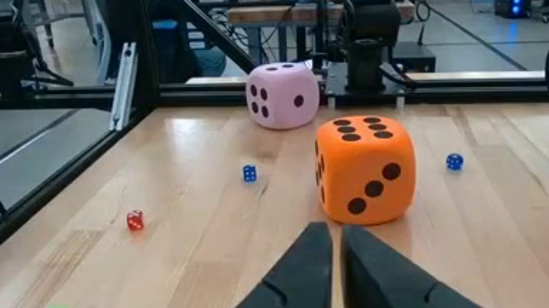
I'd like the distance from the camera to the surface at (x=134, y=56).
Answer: 73.9 centimetres
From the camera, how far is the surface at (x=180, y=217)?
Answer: 45.3 centimetres
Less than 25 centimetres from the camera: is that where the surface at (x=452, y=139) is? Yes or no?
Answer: no
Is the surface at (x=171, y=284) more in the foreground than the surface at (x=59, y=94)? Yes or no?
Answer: yes
